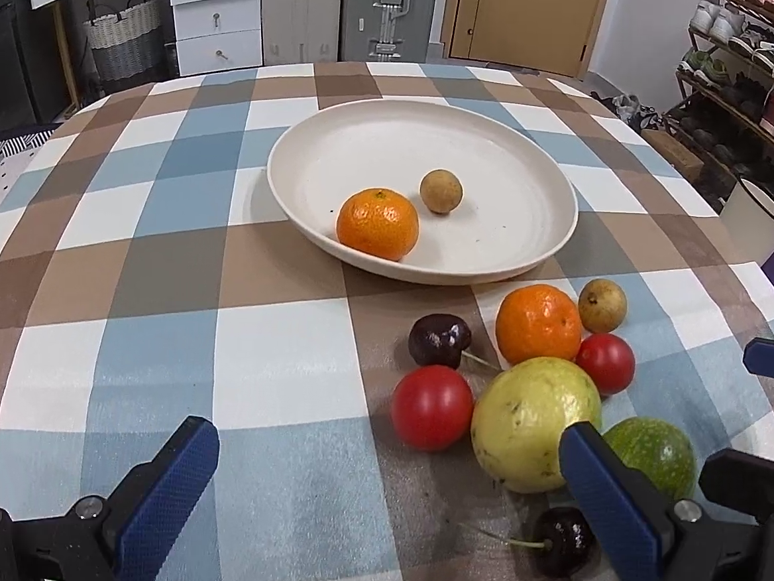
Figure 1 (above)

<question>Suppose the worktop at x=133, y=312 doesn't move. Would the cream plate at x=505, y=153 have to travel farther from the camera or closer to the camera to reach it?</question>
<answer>Closer.</answer>
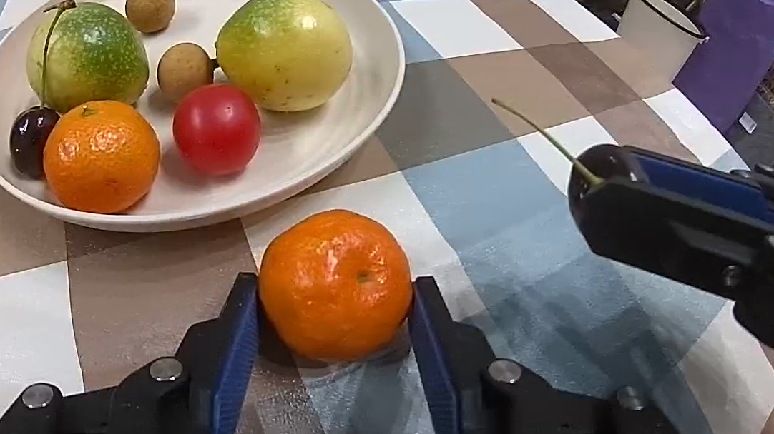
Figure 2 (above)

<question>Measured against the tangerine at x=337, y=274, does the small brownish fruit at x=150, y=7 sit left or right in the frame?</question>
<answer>Left.</answer>
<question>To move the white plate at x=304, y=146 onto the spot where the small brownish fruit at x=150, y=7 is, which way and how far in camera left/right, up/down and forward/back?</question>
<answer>9.4 cm to the left, then 8.5 cm up, then 3.1 cm forward.</answer>
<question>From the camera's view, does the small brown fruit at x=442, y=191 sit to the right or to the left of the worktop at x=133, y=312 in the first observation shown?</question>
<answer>Right.</answer>
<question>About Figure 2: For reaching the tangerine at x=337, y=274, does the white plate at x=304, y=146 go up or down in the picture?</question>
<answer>Down.</answer>
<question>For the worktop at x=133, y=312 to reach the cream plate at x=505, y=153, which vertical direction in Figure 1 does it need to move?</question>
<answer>Up.</answer>
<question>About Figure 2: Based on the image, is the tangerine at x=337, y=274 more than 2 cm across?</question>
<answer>Yep.</answer>
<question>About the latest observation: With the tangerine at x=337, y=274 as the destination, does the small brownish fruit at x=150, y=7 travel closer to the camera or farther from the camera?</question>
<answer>Closer.</answer>
